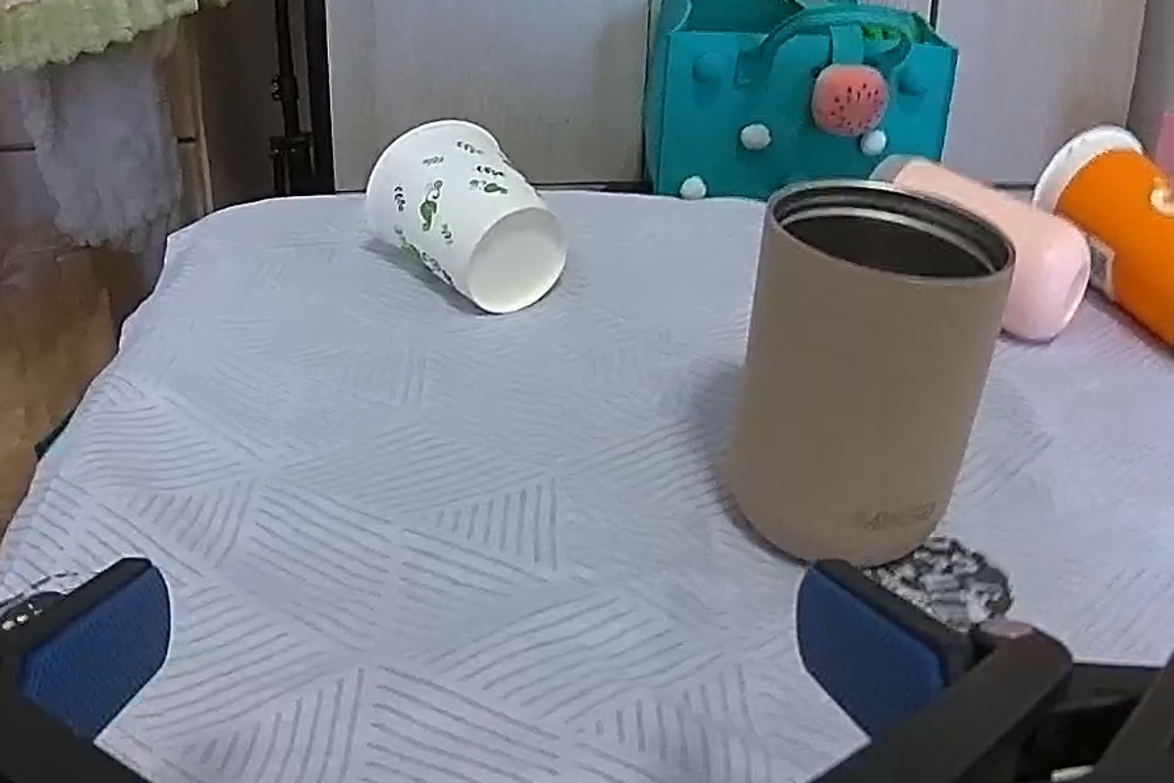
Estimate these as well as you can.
Question: width check, the white patterned cup @ x=449, y=200 vs 5 cm: is it wider
Format: JSON
Answer: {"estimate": true}

Question: What's the depth to the teal bag? Report lengths in cm. Format: JSON
Answer: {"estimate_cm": 85.6}

Question: distance from camera to the orange cup @ x=1166, y=265? Report lengths in cm. Format: JSON
Answer: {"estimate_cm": 39.8}

Question: How long is the white patterned cup @ x=449, y=200 physically? Report lengths in cm. Format: JSON
Answer: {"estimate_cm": 9.8}

